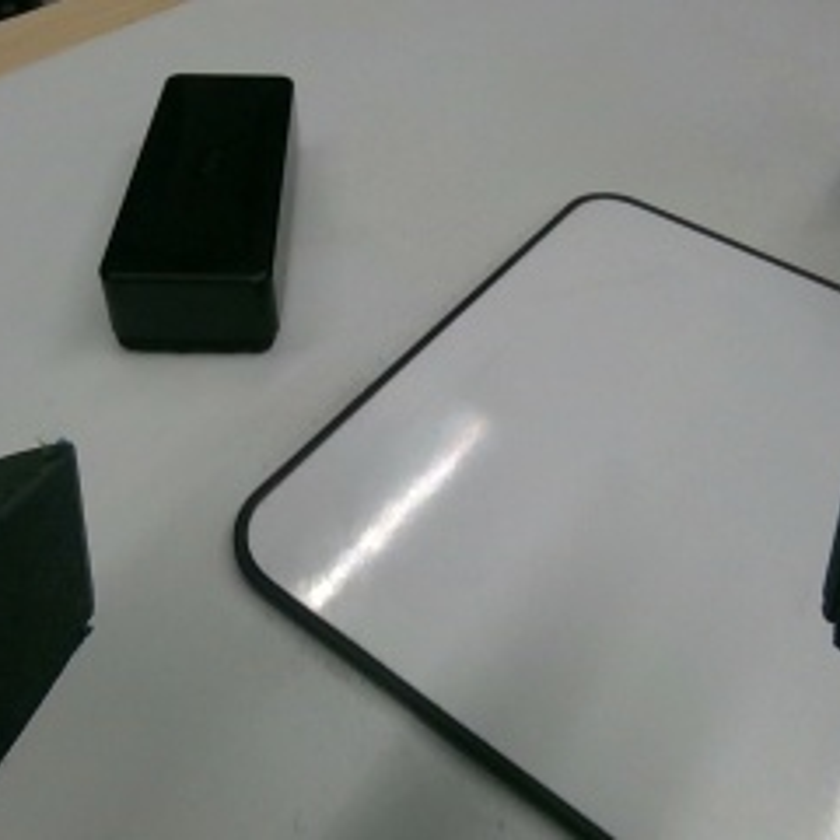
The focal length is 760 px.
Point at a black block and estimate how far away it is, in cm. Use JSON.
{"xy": [197, 208], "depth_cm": 23.5}
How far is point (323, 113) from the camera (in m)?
0.330
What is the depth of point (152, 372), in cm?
22.8
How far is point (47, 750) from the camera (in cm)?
15.8
